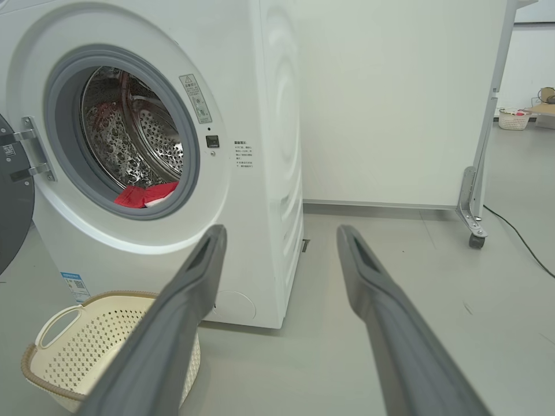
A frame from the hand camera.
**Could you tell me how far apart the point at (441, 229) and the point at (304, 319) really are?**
About 59.7 cm.

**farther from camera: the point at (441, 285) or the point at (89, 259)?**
The point at (441, 285).

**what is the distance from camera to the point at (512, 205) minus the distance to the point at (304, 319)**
About 39.3 cm.

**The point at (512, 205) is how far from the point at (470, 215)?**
About 27.2 cm.

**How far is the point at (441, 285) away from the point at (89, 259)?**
About 83.8 cm.

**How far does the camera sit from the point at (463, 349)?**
About 55.7 cm.

